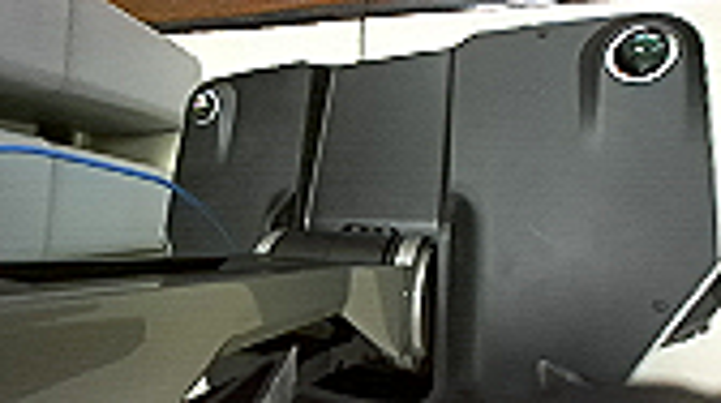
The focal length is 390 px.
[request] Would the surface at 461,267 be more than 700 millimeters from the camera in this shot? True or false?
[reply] False
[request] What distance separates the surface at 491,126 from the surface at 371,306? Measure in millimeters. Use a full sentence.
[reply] Between the surface at 491,126 and the surface at 371,306, the distance is 240 millimeters.
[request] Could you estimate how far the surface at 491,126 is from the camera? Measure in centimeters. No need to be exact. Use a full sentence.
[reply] The distance between the lens and the surface at 491,126 is 41 centimeters.
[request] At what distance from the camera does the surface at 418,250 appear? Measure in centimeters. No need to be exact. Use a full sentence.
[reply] The surface at 418,250 appears at a camera distance of 34 centimeters.
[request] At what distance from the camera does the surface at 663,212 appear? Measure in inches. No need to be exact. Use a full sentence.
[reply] The camera is separated from the surface at 663,212 by 14 inches.
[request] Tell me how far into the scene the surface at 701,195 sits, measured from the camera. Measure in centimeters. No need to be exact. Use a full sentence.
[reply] The surface at 701,195 appears at a camera distance of 34 centimeters.
